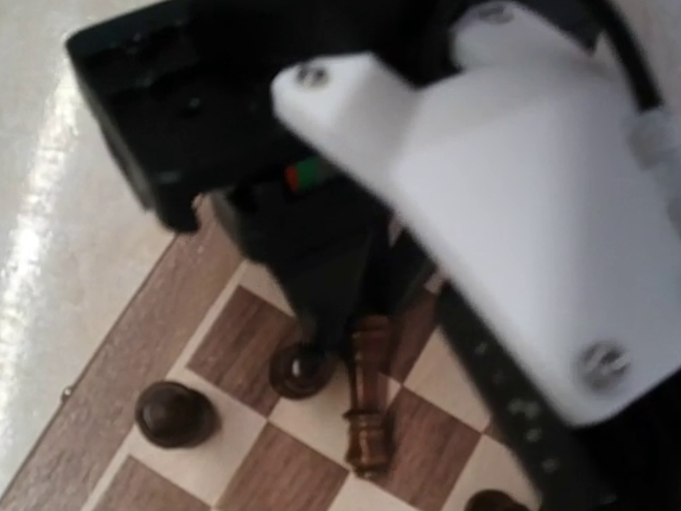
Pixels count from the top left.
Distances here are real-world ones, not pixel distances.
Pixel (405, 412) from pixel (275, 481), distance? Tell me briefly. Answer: Roughly 4.5 centimetres.
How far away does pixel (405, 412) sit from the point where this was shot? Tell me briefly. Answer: It's about 21.5 centimetres away.
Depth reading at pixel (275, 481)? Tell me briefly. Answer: I'd say 20.6 centimetres.
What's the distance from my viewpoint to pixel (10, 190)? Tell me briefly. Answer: Looks like 24.0 centimetres.
